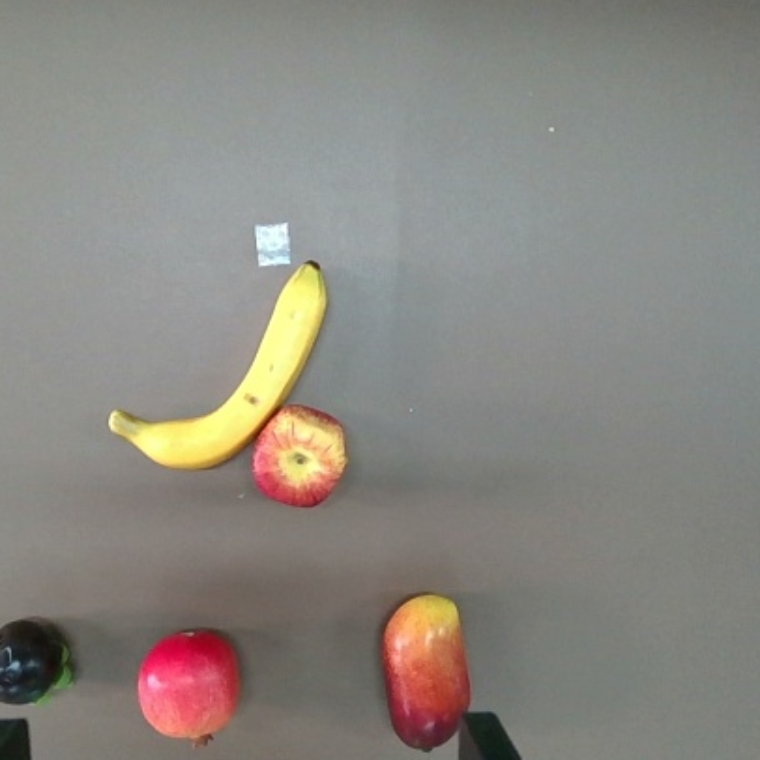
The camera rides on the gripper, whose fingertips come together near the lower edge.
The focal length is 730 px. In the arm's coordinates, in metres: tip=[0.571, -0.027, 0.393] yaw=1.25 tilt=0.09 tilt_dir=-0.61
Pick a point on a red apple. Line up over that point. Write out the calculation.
Red apple: at (300, 457)
Going straight down, the gripper lands at: (293, 461)
Gap right in the image ≈ 0.004 m
Gap up in the image ≈ 0.003 m
Image right, in the arm's axes = (cos(yaw), sin(yaw)) = (cos(1.25), sin(1.25)) = (0.315, 0.949)
Image up, in the arm's axes = (-sin(yaw), cos(yaw)) = (-0.949, 0.315)
Move = gap right × image right + gap up × image up = 0.004 × (0.315, 0.949) + 0.003 × (-0.949, 0.315) = (-0.002, 0.005) m
New position = tip + move = (0.571, -0.027) + (-0.002, 0.005) = (0.569, -0.022) m
Length of the move = √((-0.002)² + 0.005²) = 0.005 m
Lined up before moving (within 0.02 m)? 0.005 < 0.02, so yes
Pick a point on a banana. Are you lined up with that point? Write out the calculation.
Banana: at (204, 440)
Going straight down, the gripper lands at: (293, 461)
Gap right in the image ≈ -0.065 m
Gap up in the image ≈ 0.011 m
Image right, in the arm's axes = (cos(yaw), sin(yaw)) = (cos(1.25), sin(1.25)) = (0.315, 0.949)
Image up, in the arm's axes = (-sin(yaw), cos(yaw)) = (-0.949, 0.315)
Move = gap right × image right + gap up × image up = -0.065 × (0.315, 0.949) + 0.011 × (-0.949, 0.315) = (-0.031, -0.058) m
New position = tip + move = (0.571, -0.027) + (-0.031, -0.058) = (0.540, -0.085) m
Length of the move = √((-0.031)² + (-0.058)²) = 0.066 m
Lined up (within 0.02 m)? 0.066 ≥ 0.02, so no
